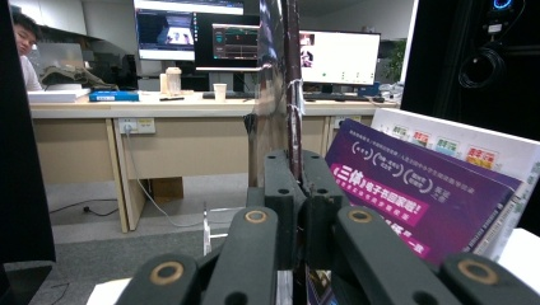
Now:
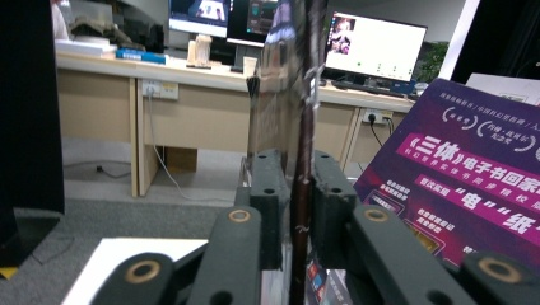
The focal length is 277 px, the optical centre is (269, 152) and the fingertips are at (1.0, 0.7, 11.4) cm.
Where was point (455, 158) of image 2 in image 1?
[361, 183]
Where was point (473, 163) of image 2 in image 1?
[371, 186]
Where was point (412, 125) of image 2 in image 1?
[333, 156]
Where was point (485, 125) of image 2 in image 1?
[377, 156]
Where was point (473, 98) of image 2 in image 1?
[369, 134]
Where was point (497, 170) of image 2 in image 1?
[384, 191]
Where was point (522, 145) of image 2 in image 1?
[396, 171]
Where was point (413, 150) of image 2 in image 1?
[335, 177]
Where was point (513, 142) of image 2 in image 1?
[392, 170]
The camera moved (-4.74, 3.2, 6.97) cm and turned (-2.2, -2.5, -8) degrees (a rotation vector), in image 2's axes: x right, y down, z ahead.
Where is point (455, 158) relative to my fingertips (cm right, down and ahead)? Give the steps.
In image 1: (361, 183)
Lens distortion: small
Corrected for the turn = (361, 183) rotated by (2.2, 2.5, 8) degrees = (370, 186)
Parallax in x = 370 - 455 = -85 px
Pixels from centre = 370 - 269 = 101 px
Depth = (focal length · move right - pixels from centre · move ahead) / parallax = (277 · (-4.74) - 101 · 6.97) / (-85) = (-1312.98 - 703.97) / (-85) = -2016.95 / (-85) = 23.7 cm
Right of the camera ≈ 16.1 cm
Down from the camera ≈ 0.5 cm
Offset = (right, down, depth) - fingertips = (16.1, 0.5, 23.7) - (1.0, 0.7, 11.4) = (15.1, -0.2, 12.3) cm
If I closed now, would that point be between the fingertips? no
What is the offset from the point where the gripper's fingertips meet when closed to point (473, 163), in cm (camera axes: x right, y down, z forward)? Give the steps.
In image 1: (371, 186)
Lens distortion: small
Corrected for the turn = (371, 186) rotated by (2.2, 2.5, 8) degrees = (379, 191)
Parallax in x = 379 - 473 = -94 px
Pixels from centre = 379 - 269 = 110 px
Depth = (focal length · move right - pixels from centre · move ahead) / parallax = (277 · (-4.74) - 110 · 6.97) / (-94) = (-1312.98 - 766.7) / (-94) = -2079.68 / (-94) = 22.1 cm
Right of the camera = (x - centre x) · depth / focal length = (473 - 269) · 22.1 / 277 = 16.3 cm
Down from the camera = (y - centre y) · depth / focal length = (163 - 152) · 22.1 / 277 = 0.9 cm
Offset = (right, down, depth) - fingertips = (16.3, 0.9, 22.1) - (1.0, 0.7, 11.4) = (15.3, 0.2, 10.7) cm
If I closed now, would that point be between the fingertips? no
